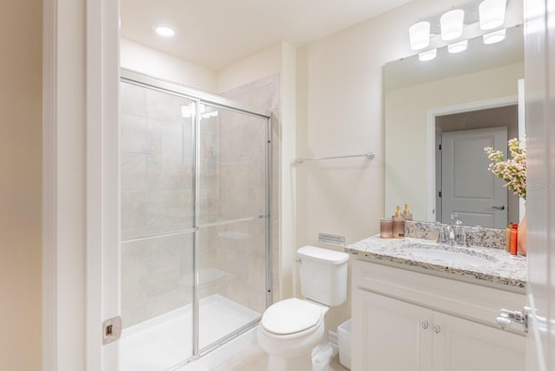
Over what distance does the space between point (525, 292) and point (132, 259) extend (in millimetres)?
2424

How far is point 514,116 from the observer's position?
4.88ft

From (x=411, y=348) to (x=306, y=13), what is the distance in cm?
210

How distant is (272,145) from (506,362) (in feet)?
6.22

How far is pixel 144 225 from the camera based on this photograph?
2.16 m

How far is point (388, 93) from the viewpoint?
1876mm

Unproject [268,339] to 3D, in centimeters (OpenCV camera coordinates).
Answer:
(-6, 86, 153)

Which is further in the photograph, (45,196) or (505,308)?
(505,308)

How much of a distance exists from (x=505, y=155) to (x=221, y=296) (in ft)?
7.88

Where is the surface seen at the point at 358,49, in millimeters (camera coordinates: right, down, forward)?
(593, -999, 2026)

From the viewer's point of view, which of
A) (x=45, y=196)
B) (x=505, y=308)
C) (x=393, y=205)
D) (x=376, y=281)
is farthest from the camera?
(x=393, y=205)

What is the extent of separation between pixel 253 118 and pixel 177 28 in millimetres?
890

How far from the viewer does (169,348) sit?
2.02m

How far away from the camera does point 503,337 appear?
3.50 feet

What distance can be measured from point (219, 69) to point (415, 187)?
2199mm

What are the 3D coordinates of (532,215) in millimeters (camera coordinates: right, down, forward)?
(537, 64, 593)

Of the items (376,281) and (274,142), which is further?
(274,142)

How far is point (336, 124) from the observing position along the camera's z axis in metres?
2.15

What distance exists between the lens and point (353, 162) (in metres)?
2.05

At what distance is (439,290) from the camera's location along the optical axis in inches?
47.9

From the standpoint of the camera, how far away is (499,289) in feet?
3.57

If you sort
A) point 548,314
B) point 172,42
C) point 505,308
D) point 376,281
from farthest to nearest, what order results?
1. point 172,42
2. point 376,281
3. point 505,308
4. point 548,314
